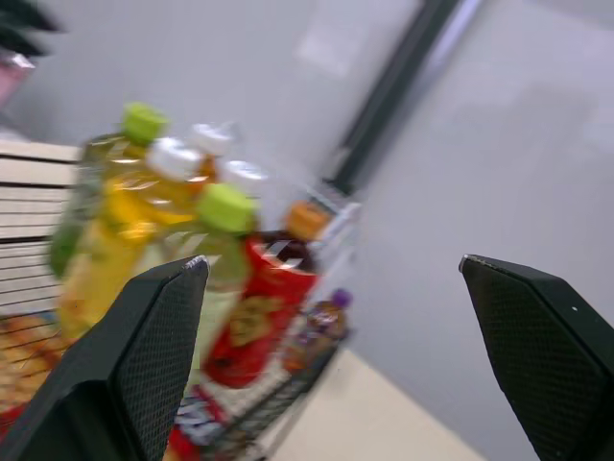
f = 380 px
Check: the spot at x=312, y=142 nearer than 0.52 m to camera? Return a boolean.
False
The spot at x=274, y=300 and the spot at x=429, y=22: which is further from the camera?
The spot at x=429, y=22.
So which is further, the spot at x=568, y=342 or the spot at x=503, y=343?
The spot at x=503, y=343.
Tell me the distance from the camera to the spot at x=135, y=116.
0.275 m.
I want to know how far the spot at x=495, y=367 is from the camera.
0.085 m.
